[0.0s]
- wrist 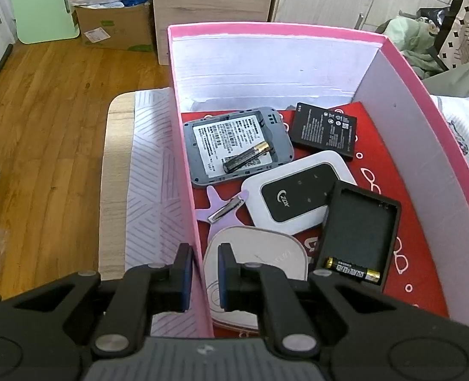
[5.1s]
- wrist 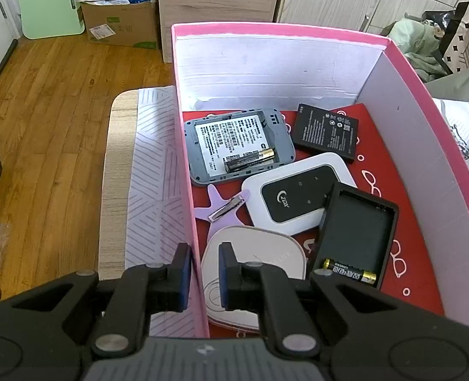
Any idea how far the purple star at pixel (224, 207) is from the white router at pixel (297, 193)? ~2.5 in
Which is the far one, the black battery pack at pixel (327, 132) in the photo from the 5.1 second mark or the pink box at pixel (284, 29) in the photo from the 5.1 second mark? The black battery pack
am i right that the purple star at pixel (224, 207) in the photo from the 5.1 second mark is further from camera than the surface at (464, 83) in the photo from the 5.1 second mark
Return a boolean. False
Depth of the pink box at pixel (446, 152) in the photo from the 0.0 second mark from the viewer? ~8.5 in
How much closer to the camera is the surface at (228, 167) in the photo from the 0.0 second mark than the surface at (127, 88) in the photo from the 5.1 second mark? 38.5 in
